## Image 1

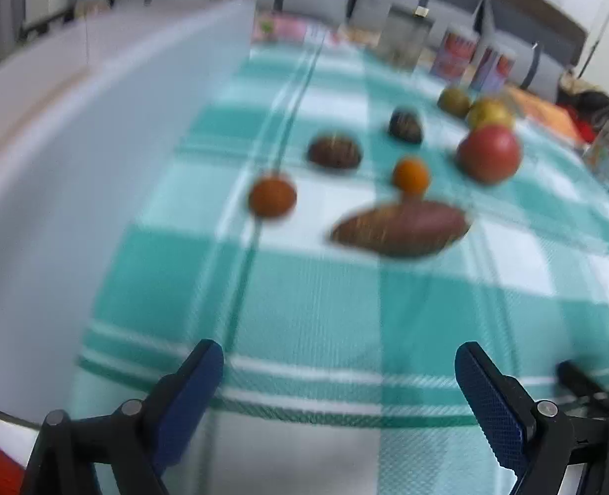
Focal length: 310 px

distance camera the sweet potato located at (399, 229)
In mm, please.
174 millimeters or so.
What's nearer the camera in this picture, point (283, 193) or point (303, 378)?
Point (303, 378) is closest.
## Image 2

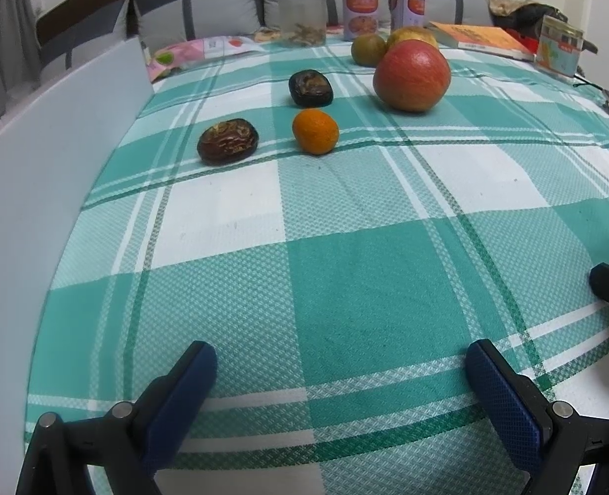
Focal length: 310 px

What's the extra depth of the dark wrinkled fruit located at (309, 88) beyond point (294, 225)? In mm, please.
About 88 millimeters.
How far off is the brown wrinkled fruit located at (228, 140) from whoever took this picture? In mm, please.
Its depth is about 198 millimeters.
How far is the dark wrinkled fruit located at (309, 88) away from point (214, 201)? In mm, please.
Around 142 millimeters.
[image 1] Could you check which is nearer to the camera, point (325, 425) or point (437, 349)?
Point (325, 425), by the look of it.
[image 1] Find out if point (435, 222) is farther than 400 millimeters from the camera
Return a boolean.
False
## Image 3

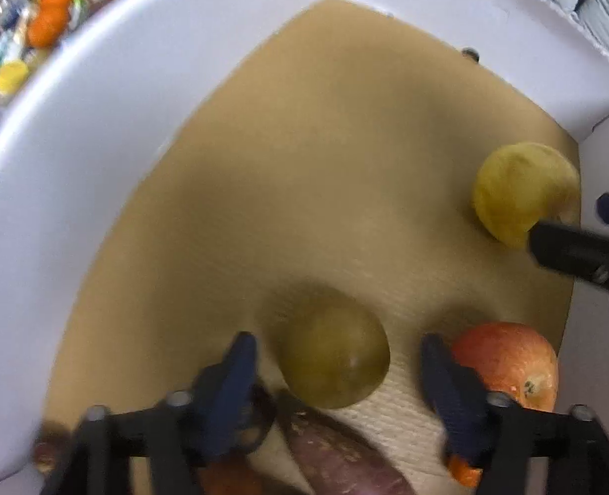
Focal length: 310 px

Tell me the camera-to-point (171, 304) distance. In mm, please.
It's roughly 144 millimeters from the lens.
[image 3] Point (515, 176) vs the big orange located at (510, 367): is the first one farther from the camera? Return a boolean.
True
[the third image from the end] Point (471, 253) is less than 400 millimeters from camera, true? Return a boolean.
True
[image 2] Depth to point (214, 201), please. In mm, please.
181 millimeters.
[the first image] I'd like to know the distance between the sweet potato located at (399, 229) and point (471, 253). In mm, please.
approx 78 millimeters
